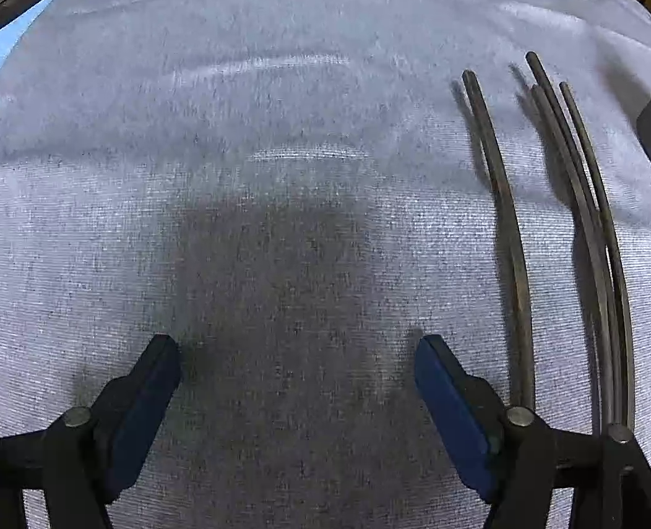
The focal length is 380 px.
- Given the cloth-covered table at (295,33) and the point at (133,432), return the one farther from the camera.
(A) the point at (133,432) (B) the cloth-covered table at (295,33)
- B
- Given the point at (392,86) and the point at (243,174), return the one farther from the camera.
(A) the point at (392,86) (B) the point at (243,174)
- A
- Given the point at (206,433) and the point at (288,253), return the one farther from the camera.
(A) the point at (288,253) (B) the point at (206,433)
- A
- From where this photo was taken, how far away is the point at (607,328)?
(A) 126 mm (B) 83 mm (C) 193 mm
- A
